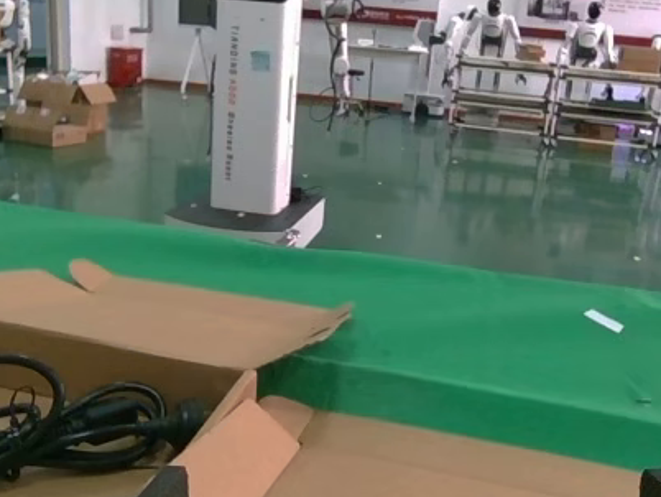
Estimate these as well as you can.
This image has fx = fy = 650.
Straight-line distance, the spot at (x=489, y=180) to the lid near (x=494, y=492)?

13.9 feet

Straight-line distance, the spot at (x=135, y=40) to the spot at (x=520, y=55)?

13.5 feet

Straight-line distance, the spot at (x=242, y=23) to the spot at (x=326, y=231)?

4.0 feet

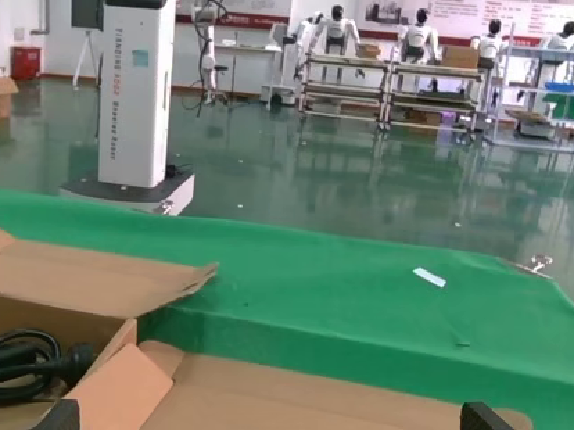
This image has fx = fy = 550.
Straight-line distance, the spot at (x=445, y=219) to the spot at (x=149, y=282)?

10.1 feet

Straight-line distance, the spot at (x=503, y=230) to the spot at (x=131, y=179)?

7.3 feet

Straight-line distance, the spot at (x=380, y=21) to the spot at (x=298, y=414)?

21.3 feet

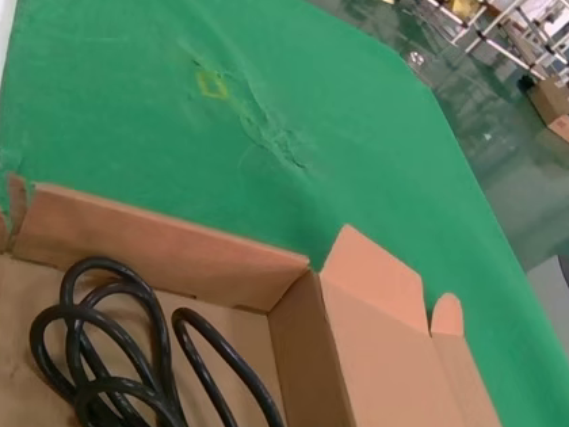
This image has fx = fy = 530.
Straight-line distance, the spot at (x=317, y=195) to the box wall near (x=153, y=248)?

0.7 feet

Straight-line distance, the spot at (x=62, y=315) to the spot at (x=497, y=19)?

15.5 feet

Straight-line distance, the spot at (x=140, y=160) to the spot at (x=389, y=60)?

1.8 feet

